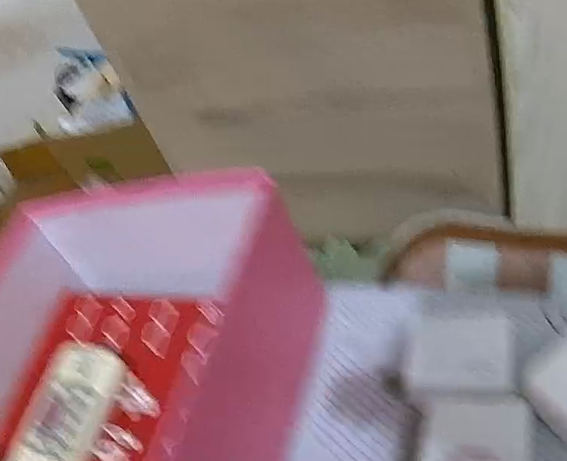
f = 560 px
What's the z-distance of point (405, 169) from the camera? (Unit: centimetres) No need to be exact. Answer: around 67 centimetres
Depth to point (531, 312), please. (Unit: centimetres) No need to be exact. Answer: around 32 centimetres
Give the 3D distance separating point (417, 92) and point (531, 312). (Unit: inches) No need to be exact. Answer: around 13 inches
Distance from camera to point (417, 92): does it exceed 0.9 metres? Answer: no
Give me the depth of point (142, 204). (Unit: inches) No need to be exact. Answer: around 13 inches
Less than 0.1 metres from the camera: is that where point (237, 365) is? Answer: no
